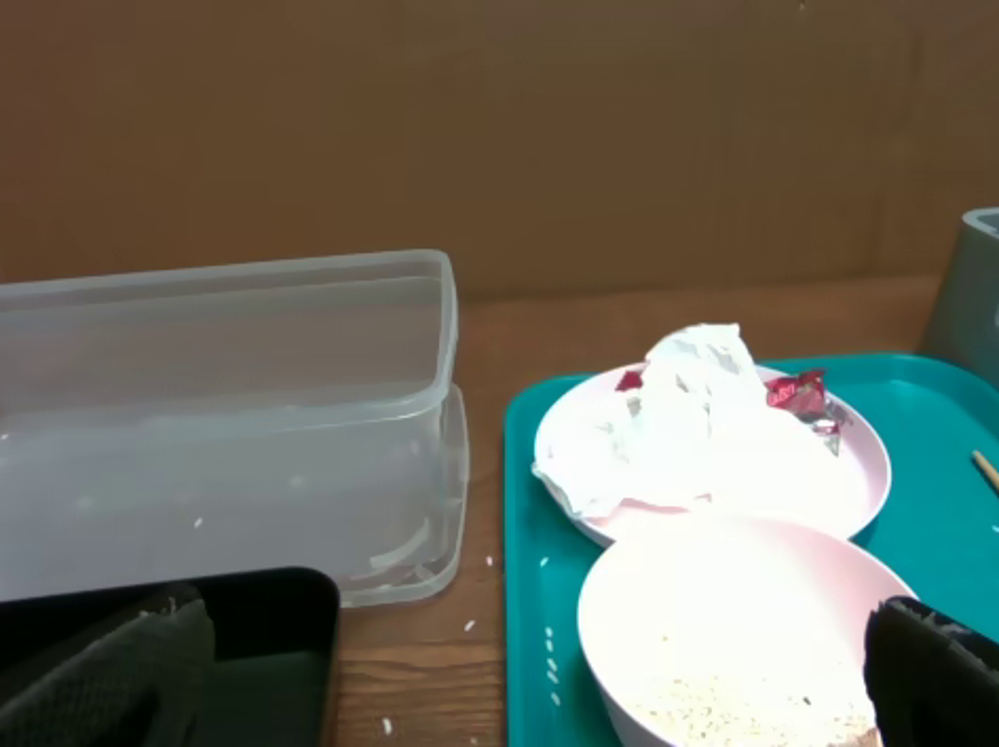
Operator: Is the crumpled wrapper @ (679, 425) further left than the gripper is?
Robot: No
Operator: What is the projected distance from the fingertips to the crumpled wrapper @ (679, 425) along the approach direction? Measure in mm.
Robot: Estimated 248mm.
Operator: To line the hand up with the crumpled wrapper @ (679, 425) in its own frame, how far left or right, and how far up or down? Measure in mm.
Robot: Shift 73mm right and 109mm down.
